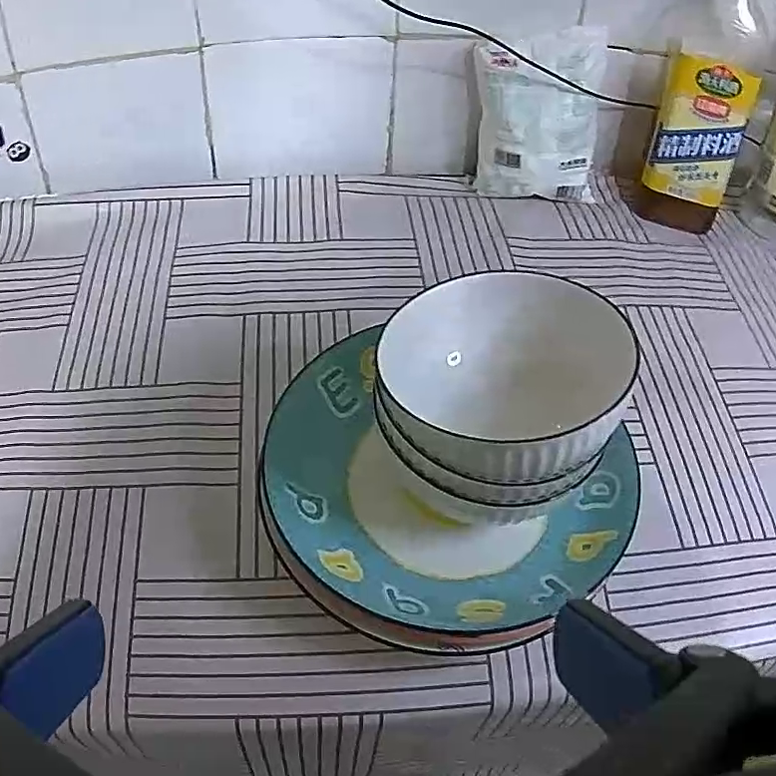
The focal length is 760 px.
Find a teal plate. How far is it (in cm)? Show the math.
Location: (314, 468)
Edges: (264, 435), (607, 578)
Size in pixels = √((607 − 264)² + (578 − 435)²) = 372 px
Physical size ≈ 18.7 cm
Depth = focal length × physical size / size in pixels = 760 × 18.7 / 372 = 38.2 cm
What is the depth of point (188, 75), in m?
0.532
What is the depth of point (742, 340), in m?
0.502
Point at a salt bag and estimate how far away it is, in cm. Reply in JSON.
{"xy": [534, 119], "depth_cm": 52.4}
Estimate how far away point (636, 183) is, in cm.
57.9
